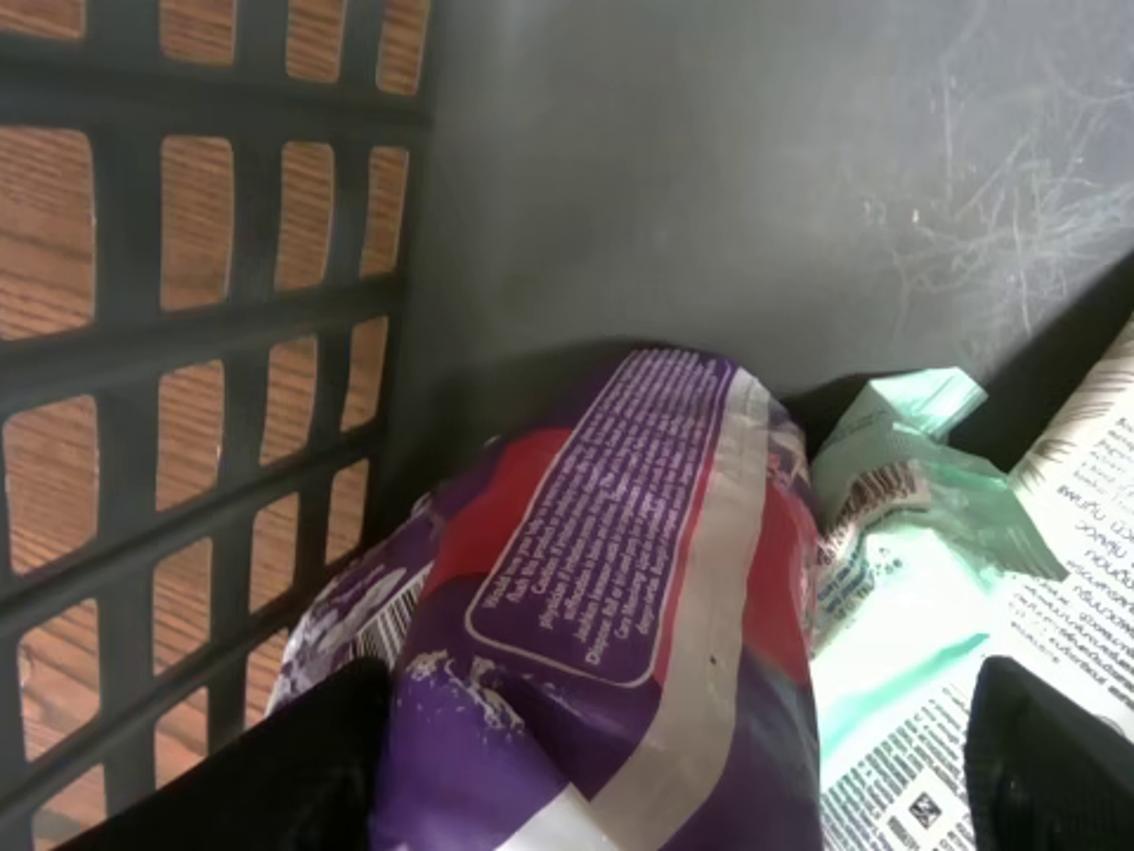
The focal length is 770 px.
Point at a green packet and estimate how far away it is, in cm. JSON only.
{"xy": [927, 528], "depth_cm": 11.3}
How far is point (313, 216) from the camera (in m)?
0.137
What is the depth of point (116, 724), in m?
0.135
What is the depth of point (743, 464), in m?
0.130
